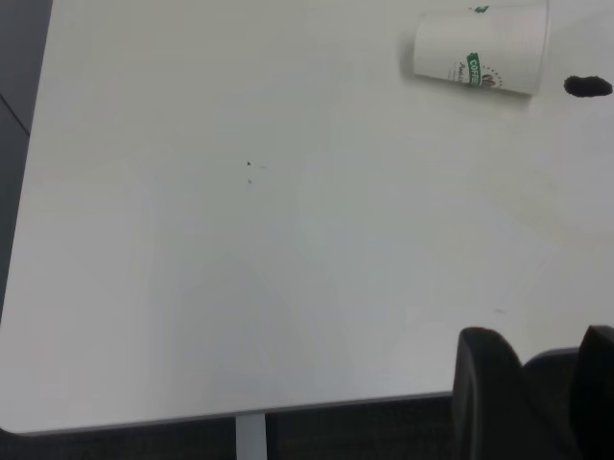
Find the distance between the cup and the camera. A rough figure will do. Tell me briefly.
Answer: Around 55 cm.
